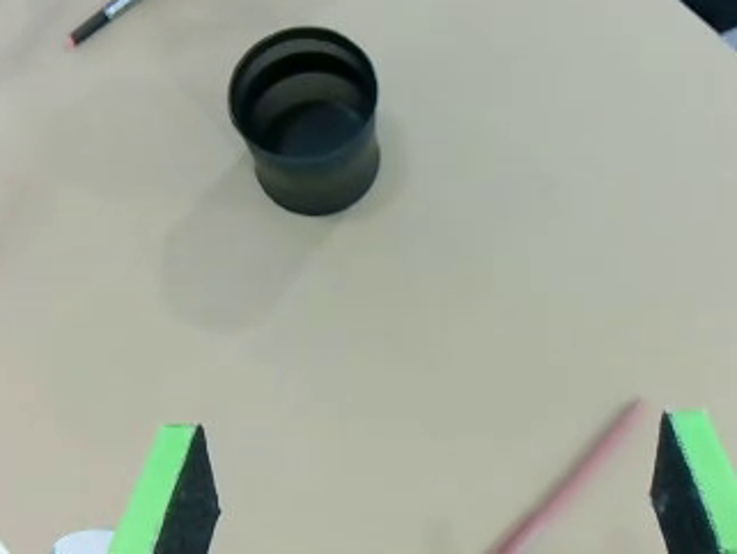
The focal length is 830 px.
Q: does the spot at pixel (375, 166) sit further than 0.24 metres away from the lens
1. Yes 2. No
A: 1.
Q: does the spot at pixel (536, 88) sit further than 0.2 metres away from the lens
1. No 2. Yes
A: 2.
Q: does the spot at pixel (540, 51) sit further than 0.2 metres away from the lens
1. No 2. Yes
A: 2.
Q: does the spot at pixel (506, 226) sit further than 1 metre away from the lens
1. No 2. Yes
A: 1.
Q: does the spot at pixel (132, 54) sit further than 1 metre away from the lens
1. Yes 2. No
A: 2.
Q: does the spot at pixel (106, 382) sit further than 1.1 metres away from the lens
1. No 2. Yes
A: 1.
